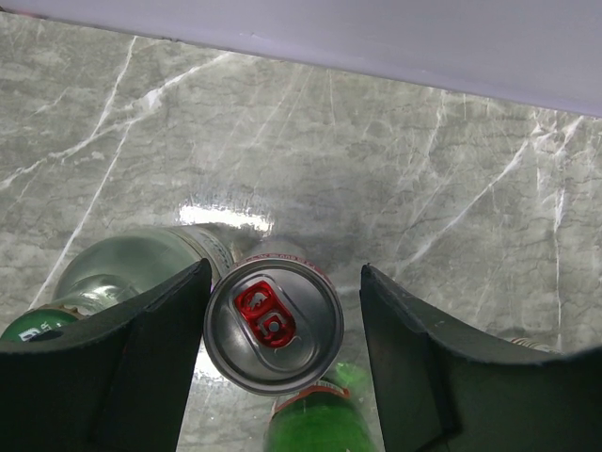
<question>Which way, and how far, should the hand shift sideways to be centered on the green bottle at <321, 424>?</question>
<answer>right: 1.9 cm</answer>
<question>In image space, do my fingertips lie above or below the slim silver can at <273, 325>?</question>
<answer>above</answer>
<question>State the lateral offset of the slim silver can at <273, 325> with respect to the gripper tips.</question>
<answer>left: 0.3 cm</answer>
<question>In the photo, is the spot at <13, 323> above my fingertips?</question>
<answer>no</answer>
